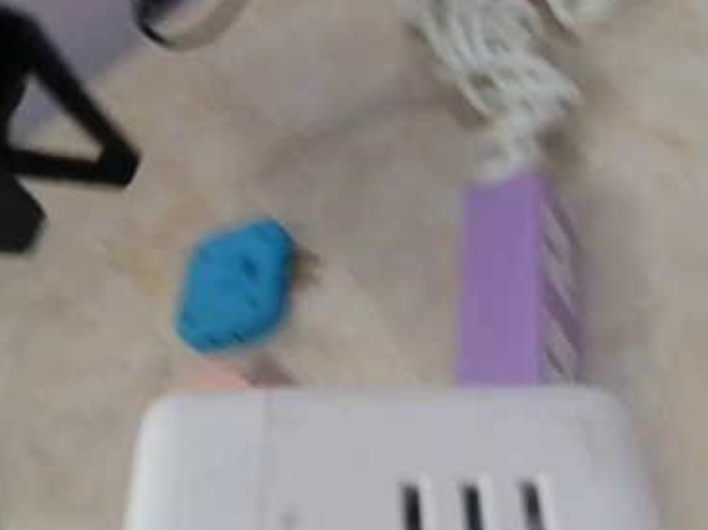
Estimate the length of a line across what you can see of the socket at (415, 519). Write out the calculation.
Physical size ≈ 5.6 cm
Edge pixels: (126, 519), (656, 519)
Apparent size = 656 - 126 = 530 px
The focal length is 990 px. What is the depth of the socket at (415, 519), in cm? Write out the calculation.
Distance = focal length × physical size / apparent size = 990 × 5.6 / 530 = 10.5 cm
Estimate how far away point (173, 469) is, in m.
0.102
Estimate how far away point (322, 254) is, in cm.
47.4
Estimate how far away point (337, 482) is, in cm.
10.2
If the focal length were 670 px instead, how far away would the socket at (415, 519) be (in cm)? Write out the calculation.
Distance = focal length × physical size / apparent size = 670 × 5.6 / 530 = 7.1 cm
